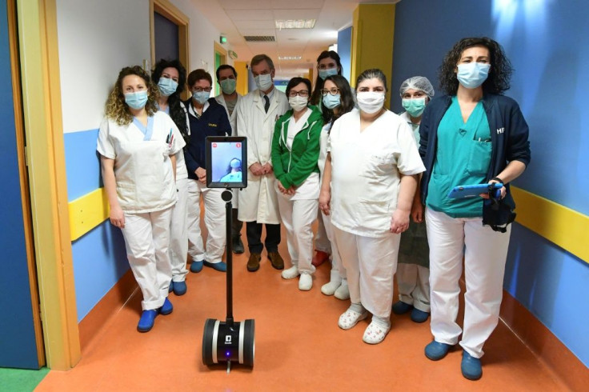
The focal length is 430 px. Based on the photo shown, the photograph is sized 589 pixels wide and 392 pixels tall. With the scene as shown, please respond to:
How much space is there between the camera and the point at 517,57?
2395 mm

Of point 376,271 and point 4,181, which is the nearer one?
point 4,181

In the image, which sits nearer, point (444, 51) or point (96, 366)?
point (96, 366)

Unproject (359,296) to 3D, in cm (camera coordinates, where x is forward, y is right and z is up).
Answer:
(249, 38, -58)

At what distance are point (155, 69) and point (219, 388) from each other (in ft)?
6.59

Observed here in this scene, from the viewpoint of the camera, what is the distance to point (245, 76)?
1226 centimetres

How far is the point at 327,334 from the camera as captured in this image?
94.2 inches

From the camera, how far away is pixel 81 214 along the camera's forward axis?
6.81 feet

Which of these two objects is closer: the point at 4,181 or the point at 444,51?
the point at 4,181

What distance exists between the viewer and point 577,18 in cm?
188

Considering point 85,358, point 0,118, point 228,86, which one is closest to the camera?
point 0,118

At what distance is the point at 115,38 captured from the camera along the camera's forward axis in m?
2.58

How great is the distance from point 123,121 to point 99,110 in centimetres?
16

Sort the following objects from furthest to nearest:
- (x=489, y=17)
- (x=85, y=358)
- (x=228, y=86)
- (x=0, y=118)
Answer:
1. (x=228, y=86)
2. (x=489, y=17)
3. (x=85, y=358)
4. (x=0, y=118)

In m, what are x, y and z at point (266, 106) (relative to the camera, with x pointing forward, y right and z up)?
(3.17, -0.20, 0.66)

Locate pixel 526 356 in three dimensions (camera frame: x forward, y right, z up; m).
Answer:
(2.18, 1.18, -0.82)

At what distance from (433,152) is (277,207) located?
4.63ft

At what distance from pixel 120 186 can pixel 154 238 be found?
0.37m

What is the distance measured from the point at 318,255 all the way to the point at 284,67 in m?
11.1

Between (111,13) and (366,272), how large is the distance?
82.1 inches

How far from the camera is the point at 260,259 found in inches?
136

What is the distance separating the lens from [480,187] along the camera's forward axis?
5.76ft

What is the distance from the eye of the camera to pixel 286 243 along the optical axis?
13.0 feet
